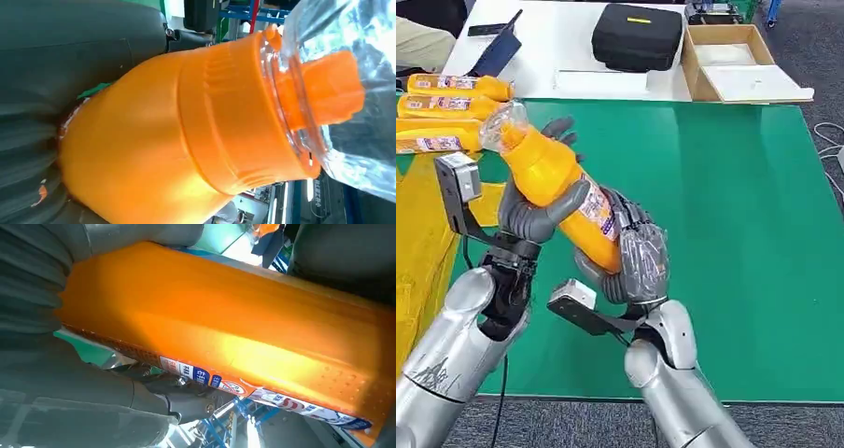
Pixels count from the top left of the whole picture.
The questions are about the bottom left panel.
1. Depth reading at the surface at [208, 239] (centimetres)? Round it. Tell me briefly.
Estimated at 61 cm.
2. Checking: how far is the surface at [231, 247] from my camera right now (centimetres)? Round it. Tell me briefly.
Around 77 cm.
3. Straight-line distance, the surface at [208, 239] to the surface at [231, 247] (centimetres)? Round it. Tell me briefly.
I get 20 cm.
